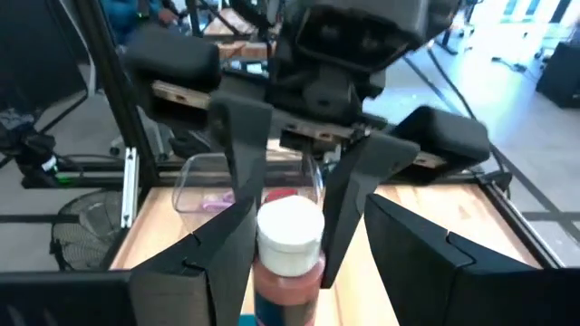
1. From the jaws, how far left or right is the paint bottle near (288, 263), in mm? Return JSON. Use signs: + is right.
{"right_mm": -10}
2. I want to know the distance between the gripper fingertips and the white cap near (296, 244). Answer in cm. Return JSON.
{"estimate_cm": 1.4}
